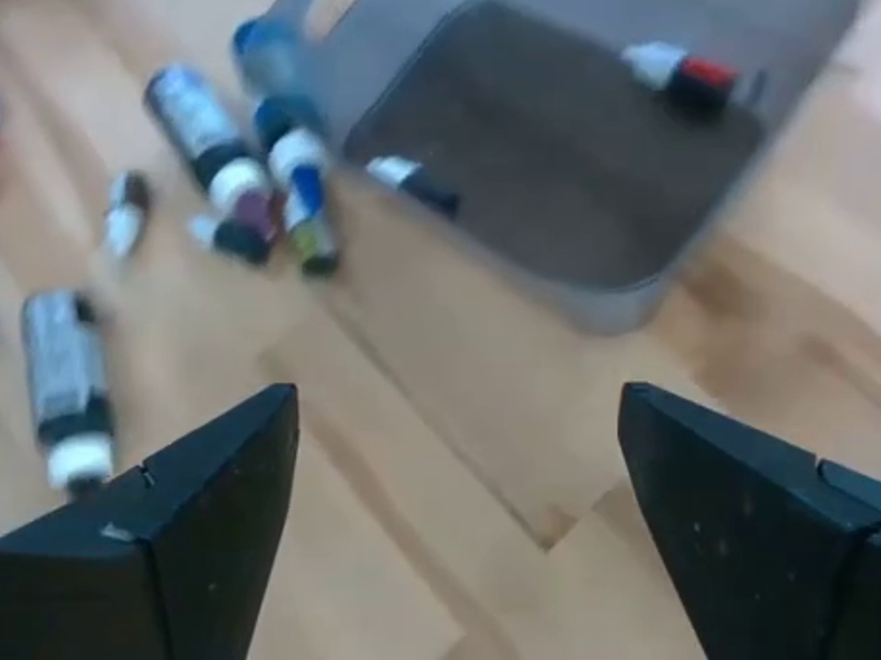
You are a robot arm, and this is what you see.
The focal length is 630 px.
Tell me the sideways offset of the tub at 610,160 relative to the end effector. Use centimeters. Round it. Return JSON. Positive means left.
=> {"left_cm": -8}
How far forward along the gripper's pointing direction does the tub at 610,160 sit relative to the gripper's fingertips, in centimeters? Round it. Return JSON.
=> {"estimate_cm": 19}
